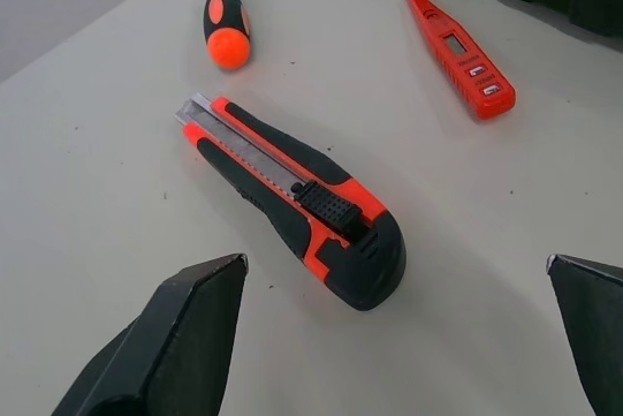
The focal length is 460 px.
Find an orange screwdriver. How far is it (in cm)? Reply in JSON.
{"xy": [486, 90], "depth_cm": 19.3}
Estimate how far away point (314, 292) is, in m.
0.171
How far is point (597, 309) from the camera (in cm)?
8.3
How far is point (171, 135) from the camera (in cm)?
22.8
